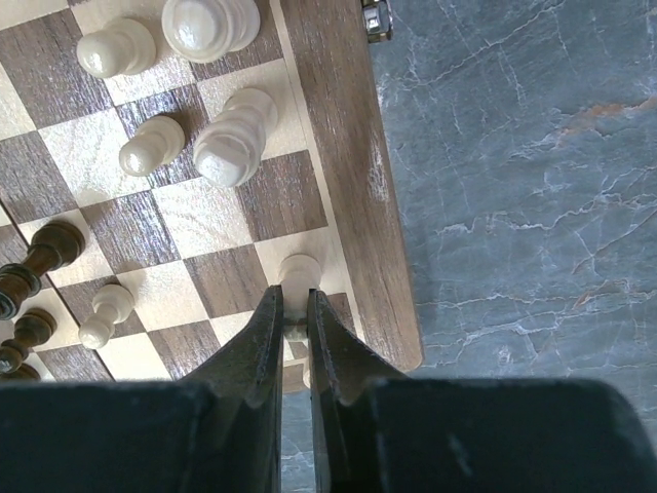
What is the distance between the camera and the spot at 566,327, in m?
0.224 m.
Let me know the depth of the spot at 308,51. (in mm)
138 mm.
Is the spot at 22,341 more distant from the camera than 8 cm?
Yes.
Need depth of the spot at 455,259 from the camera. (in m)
0.204 m.
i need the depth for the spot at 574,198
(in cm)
19.1 cm.
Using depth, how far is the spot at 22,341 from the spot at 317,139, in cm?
14.4 cm.
